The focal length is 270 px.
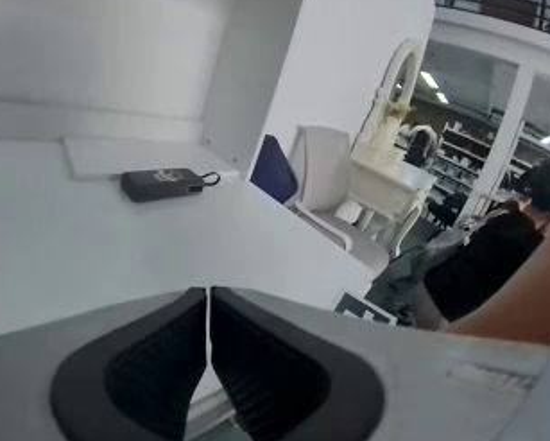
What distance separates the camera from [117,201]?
0.396 metres

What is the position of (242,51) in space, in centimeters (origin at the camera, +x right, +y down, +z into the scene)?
(-6.9, -43.4, 60.5)

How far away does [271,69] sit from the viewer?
571mm

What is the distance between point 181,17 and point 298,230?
1.921ft

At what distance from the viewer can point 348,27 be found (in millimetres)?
1039

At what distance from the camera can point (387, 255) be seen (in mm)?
1403

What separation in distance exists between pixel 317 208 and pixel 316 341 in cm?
138.9

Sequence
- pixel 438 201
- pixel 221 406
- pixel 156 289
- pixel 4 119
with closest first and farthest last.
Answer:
1. pixel 221 406
2. pixel 156 289
3. pixel 4 119
4. pixel 438 201

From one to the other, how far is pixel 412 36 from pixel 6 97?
230.9 centimetres

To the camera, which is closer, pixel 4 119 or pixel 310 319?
pixel 310 319

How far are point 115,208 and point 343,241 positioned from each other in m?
0.863

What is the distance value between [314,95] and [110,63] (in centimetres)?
87.8

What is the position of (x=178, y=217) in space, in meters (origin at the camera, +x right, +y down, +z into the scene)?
(-0.160, -0.001, 0.437)

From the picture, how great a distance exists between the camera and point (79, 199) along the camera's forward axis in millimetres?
357

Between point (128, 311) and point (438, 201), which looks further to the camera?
point (438, 201)

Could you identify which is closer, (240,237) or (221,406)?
(221,406)

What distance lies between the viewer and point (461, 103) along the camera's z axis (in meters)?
4.705

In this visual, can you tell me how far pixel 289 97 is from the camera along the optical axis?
100.3 centimetres

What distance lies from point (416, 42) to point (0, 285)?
2352 mm

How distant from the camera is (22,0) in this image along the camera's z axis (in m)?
0.256

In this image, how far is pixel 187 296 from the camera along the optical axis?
0.322 ft

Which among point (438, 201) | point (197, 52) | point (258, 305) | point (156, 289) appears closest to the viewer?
point (258, 305)

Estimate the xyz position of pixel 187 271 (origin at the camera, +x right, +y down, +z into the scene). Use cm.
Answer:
(-11.2, 7.0, 34.7)
